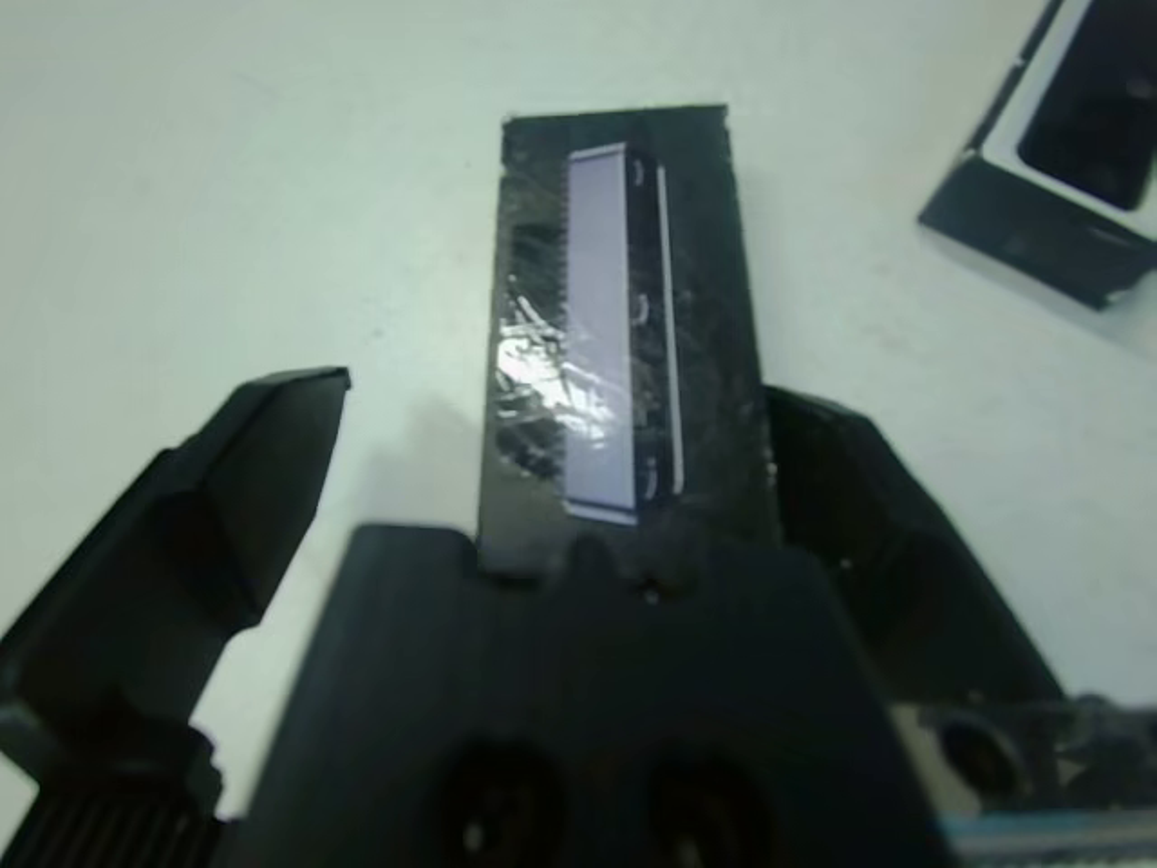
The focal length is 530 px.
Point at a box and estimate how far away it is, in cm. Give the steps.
Location: (628, 443)
Opposite edges: (491, 360), (754, 343)
Apparent size = sqrt((754 - 491)^2 + (360 - 343)^2) = 264 px
Actual size ≈ 4.9 cm
Depth = focal length * actual size / apparent size = 530 * 4.9 / 264 = 9.8 cm
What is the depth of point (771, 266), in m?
0.139
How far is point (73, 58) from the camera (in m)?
0.204
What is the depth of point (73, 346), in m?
0.153
